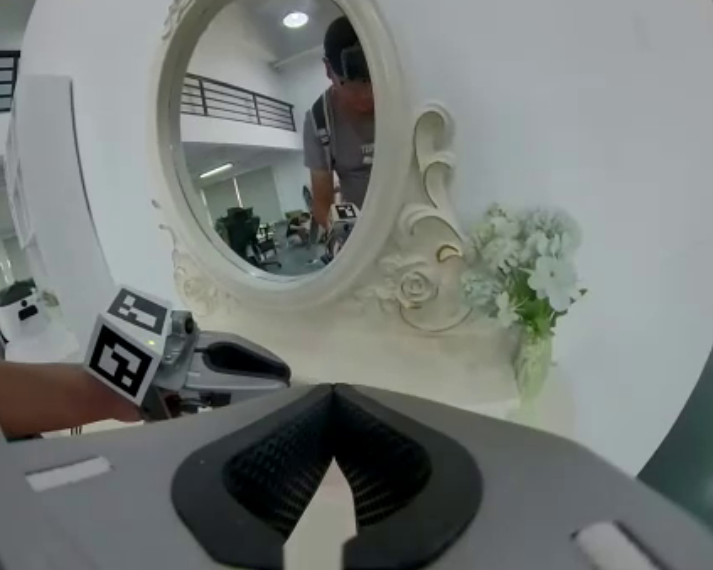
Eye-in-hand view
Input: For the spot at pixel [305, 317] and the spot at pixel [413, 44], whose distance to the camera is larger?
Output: The spot at pixel [305, 317].
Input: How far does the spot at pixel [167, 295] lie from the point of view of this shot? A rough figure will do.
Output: 63 cm.
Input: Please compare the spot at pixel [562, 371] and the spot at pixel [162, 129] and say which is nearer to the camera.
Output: The spot at pixel [562, 371].
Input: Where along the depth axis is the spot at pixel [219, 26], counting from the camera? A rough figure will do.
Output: 30 cm.
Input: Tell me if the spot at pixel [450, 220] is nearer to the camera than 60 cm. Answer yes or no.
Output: Yes.
